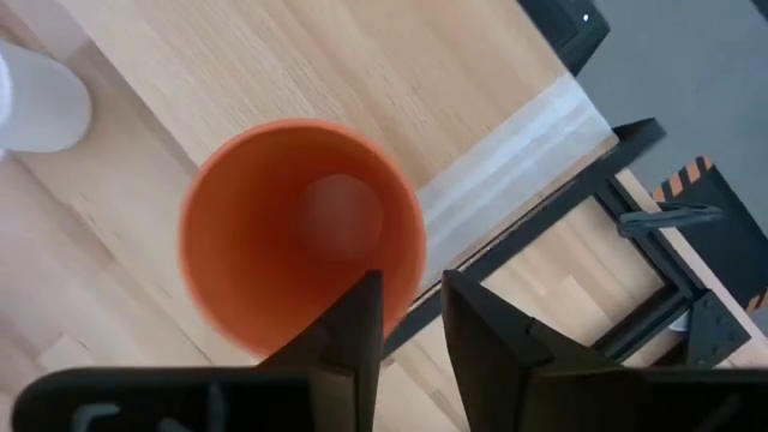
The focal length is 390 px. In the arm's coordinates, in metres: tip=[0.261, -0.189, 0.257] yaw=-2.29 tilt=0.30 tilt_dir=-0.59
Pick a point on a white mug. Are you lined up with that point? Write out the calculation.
White mug: at (43, 94)
Where the gripper would land: (408, 238)
Error right in the picture: about -0.277 m
Error up in the picture: about 0.103 m
Picture right, in the arm's axes = (cos(yaw), sin(yaw)) = (cos(-2.29), sin(-2.29)) = (-0.659, -0.752)
Picture up, in the arm's axes = (-sin(yaw), cos(yaw)) = (0.752, -0.659)
Move = error right * picture right + error up * picture up = -0.277 * (-0.659, -0.752) + 0.103 * (0.752, -0.659) = (0.260, 0.140) m
Target = tip + move = (0.261, -0.189) + (0.260, 0.140) = (0.521, -0.049) m
Length of the move = sqrt(0.260^2 + 0.140^2) = 0.295 m
Lined up (within 0.02 m)? 0.295 >= 0.02, so no
